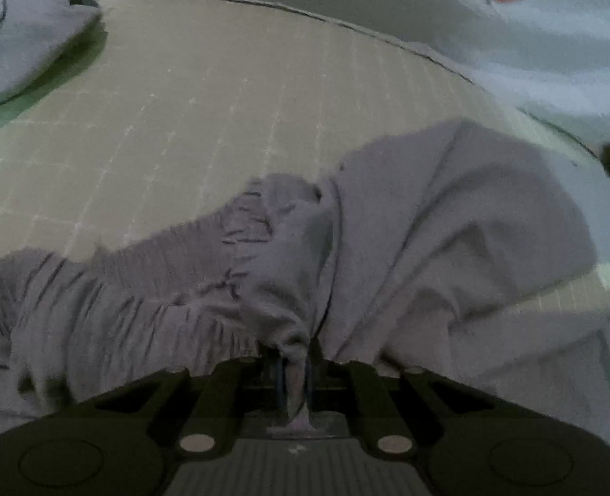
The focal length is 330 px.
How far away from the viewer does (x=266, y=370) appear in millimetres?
95

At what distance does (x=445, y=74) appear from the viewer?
430mm

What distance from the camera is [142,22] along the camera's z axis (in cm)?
31.3

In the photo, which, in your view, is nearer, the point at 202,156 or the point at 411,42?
the point at 202,156

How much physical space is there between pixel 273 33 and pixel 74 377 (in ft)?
1.327

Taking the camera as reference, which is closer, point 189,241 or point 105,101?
point 189,241

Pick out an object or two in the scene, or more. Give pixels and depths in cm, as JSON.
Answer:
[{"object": "gathered elastic waistband", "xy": [169, 260], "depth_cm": 16.6}, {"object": "pale green gridded mat", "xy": [189, 121], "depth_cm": 24.2}, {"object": "grey trousers", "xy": [431, 228], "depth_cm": 20.8}]

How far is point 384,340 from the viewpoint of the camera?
0.170 meters

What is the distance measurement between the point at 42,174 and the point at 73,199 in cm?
4.3

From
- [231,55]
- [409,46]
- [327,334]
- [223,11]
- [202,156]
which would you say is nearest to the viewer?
[327,334]

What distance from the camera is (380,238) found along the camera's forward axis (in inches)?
7.46

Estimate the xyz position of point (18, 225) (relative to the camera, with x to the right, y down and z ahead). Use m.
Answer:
(-0.194, -0.018, 0.163)

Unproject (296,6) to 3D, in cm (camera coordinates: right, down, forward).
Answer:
(-0.9, -36.1, 40.0)

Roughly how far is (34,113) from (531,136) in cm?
66.0

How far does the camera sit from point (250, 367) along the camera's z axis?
3.66 inches

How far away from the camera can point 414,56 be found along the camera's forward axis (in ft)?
1.410

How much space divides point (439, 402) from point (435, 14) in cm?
51.3

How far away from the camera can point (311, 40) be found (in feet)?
1.188
